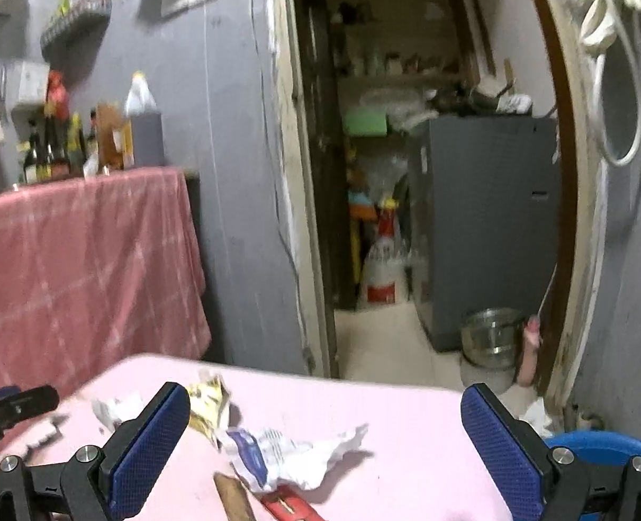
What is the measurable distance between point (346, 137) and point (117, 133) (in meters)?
1.305

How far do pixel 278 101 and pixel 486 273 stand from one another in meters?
0.851

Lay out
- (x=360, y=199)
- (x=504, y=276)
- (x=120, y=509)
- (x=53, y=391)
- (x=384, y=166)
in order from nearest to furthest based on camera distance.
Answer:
(x=120, y=509) < (x=53, y=391) < (x=504, y=276) < (x=360, y=199) < (x=384, y=166)

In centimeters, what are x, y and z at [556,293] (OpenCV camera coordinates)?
(67.2, 7.8, 74.5)

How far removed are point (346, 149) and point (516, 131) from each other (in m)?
0.915

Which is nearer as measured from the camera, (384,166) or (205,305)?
(205,305)

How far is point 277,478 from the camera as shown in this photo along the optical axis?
17.1cm

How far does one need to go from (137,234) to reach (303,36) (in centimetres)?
61.5

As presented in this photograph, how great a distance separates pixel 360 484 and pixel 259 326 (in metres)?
0.640

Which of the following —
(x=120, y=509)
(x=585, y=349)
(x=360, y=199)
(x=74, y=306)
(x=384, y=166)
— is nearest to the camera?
(x=120, y=509)

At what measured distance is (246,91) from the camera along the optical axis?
65.0cm

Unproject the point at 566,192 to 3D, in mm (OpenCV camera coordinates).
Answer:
(642, -194, 664)

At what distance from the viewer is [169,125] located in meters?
0.693

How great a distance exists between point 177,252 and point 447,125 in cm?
86.2

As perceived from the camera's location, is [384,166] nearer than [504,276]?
No

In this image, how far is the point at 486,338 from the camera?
86.5cm

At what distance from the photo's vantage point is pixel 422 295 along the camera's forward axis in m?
1.292

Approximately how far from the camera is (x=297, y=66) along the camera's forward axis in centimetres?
65.0

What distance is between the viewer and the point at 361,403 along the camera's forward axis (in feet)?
0.908

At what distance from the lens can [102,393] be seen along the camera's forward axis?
0.299 meters

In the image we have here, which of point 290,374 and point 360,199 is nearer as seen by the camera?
point 290,374

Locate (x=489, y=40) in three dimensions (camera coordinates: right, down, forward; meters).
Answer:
(0.917, -1.242, 1.310)

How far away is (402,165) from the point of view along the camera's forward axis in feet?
5.738
